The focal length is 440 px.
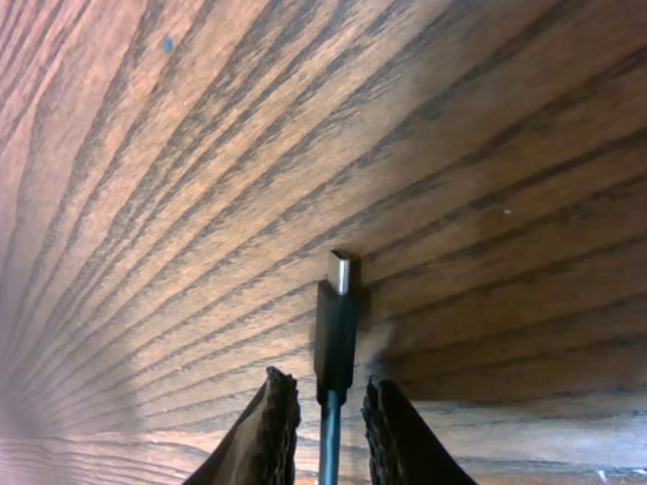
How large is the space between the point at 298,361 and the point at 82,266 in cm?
9.4

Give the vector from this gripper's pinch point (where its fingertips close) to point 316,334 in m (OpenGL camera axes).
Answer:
(-0.006, 0.014, -0.002)

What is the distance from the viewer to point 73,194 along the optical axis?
0.469 feet

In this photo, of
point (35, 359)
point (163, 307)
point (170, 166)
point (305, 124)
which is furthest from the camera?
point (35, 359)

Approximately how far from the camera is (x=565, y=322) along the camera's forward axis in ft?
0.23

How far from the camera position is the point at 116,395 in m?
0.19

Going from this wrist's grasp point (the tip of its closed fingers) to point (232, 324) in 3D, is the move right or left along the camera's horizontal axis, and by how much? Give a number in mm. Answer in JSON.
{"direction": "left", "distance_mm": 29}

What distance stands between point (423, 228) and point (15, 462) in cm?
44.5

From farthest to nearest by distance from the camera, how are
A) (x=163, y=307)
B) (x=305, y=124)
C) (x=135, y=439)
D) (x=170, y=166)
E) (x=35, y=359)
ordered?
(x=35, y=359) > (x=135, y=439) > (x=163, y=307) > (x=170, y=166) > (x=305, y=124)

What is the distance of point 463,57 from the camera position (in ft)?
0.21

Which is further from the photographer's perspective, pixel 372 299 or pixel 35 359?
pixel 35 359

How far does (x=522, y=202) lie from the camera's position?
68 mm

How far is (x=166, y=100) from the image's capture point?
103 mm

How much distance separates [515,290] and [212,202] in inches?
2.82

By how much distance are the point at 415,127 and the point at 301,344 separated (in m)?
0.06

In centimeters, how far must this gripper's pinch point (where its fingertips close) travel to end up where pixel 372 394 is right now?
0.7

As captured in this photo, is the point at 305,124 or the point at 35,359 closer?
the point at 305,124

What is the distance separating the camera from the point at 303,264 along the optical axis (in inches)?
3.91

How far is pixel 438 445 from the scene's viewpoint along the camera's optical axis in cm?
6.4

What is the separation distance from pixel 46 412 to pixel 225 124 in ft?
0.83

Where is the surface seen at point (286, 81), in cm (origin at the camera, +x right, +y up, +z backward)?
(-0.7, 3.1, -8.3)

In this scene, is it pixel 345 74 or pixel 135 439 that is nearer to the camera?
pixel 345 74

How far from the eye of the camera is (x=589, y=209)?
6.3 centimetres

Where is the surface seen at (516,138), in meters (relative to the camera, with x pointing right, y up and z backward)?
(0.029, 0.016, -0.064)

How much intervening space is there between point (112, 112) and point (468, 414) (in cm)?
11.3

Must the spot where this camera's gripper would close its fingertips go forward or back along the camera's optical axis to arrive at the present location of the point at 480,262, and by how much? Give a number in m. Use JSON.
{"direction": "back", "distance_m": 0.019}

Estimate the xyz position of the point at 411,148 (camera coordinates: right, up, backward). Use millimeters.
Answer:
(15, 16, -74)
